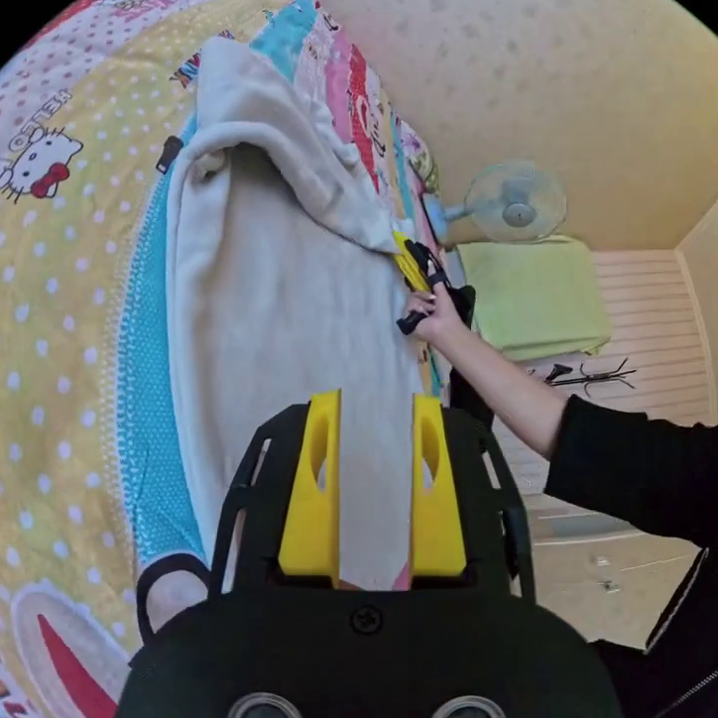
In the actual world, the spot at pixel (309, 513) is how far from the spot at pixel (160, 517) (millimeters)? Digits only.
101
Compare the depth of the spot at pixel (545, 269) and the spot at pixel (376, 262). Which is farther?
spot at pixel (545, 269)
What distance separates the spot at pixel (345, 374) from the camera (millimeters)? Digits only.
301
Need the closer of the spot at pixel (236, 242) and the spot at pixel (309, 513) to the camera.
spot at pixel (309, 513)
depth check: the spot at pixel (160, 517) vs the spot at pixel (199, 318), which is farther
spot at pixel (199, 318)
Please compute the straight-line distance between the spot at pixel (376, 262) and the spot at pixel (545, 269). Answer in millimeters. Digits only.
1981
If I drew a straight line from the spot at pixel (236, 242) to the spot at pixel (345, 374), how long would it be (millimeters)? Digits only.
169
